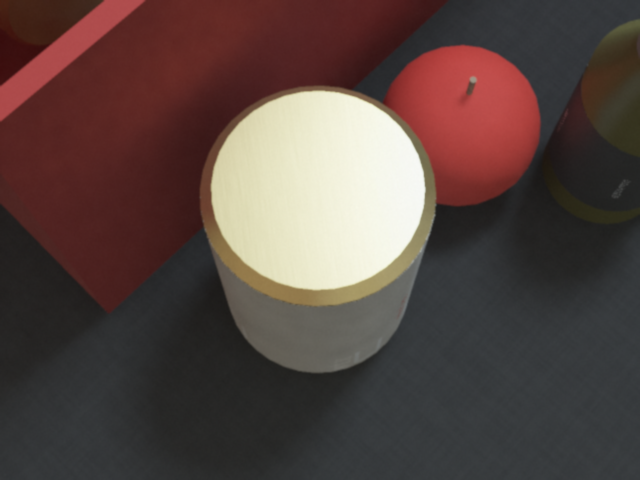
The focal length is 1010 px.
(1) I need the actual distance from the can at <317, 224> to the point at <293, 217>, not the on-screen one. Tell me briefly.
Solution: Close to 0.3 inches.
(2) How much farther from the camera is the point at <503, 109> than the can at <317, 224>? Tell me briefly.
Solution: 2.8 inches.
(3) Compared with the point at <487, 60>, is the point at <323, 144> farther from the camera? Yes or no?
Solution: No
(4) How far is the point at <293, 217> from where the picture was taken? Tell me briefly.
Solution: Approximately 12.2 inches.
